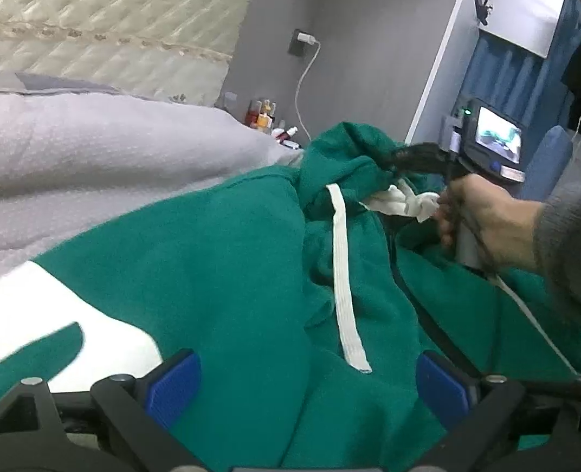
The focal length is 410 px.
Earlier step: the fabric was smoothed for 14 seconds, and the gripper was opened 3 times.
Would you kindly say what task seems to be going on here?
Handling or folding fabric

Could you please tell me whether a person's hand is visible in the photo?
Yes, a hand is visible on the right side.

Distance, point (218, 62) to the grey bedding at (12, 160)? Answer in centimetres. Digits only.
78.3

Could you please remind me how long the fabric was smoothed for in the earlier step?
14 seconds

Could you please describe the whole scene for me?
A large piece of green fabric with white bands is spread across the foreground, beside puffy light grey bedding. On the right, a hand holds a dark device with a small lit screen over the fabric. Behind it are a few small items, a white cable and blue curtains.

